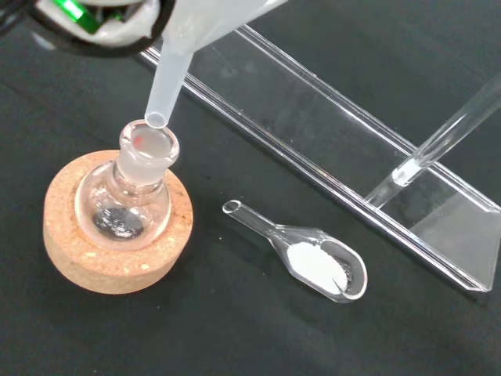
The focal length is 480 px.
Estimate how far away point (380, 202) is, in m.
0.38
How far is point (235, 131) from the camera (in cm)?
36.7
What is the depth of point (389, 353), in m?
0.32
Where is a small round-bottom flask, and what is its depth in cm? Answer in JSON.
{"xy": [122, 200], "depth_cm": 24.5}
